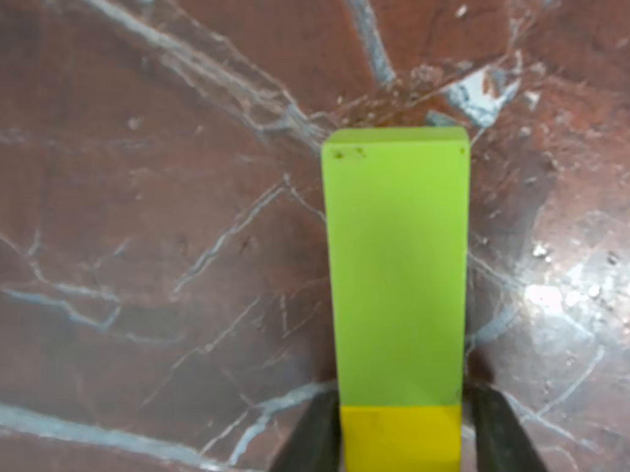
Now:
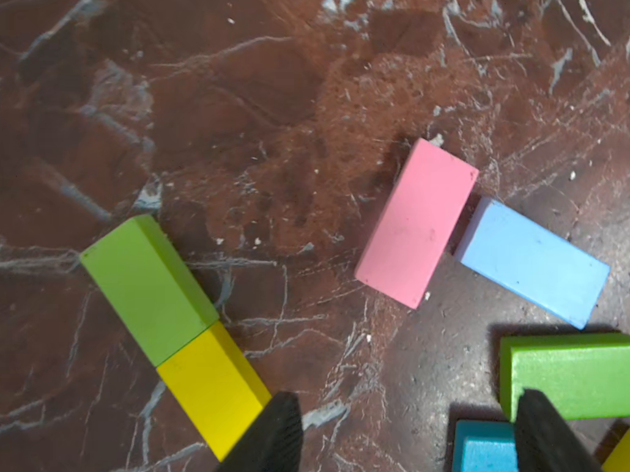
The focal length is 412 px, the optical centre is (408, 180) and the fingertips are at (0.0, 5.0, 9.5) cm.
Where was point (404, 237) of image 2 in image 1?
out of view
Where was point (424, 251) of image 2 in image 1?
out of view
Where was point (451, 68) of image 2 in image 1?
out of view
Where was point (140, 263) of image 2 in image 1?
[426, 238]
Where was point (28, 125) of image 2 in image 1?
out of view
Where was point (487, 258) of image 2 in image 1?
out of view
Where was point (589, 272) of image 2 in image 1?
out of view
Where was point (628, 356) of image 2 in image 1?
out of view
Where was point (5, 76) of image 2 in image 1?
out of view
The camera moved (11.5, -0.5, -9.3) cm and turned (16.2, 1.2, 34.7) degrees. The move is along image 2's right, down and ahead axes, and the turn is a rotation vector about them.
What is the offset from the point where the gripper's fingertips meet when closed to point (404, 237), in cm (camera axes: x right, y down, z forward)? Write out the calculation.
Match in image 1: out of view, so can't triangulate
Depth ≈ 16.8 cm
Right of the camera = (x - centre x) × depth / focal length = (404 - 408) × 16.8 / 412 = -0.2 cm
Down from the camera = (y - centre y) × depth / focal length = (237 - 180) × 16.8 / 412 = 2.3 cm
From the fingertips = (right, down, depth) - fingertips = (-0.2, 2.3, 16.8) - (0.0, 5.0, 9.5) = (-0.2, -2.7, 7.3) cm
Is that point where the fingertips would close? no
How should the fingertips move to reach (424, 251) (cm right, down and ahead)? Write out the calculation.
Match in image 1: out of view, so can't triangulate
Depth ≈ 16.9 cm
Right of the camera ≈ 0.7 cm
Down from the camera ≈ 2.7 cm
From the fingertips = (right, down, depth) - fingertips = (0.7, 2.7, 16.9) - (0.0, 5.0, 9.5) = (0.7, -2.3, 7.4) cm
Is that point where the fingertips would close? no
